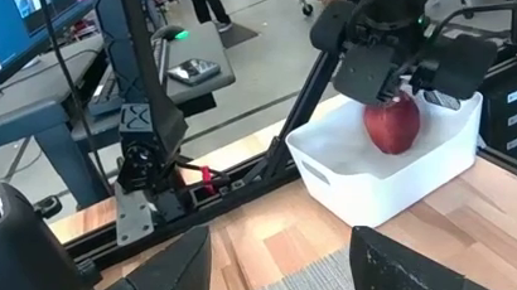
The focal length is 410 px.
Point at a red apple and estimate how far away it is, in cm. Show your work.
Pixel: (390, 119)
Edge pixels: (370, 135), (419, 115)
Size in the image = √((419 - 370)² + (135 - 115)²) = 53 px
Actual size ≈ 6.3 cm
Depth = focal length · actual size / size in the image = 410 · 6.3 / 53 = 48.7 cm
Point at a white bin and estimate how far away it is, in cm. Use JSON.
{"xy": [365, 182], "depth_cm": 40.8}
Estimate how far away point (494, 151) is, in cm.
47.0
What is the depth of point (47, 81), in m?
0.91
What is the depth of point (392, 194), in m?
0.43
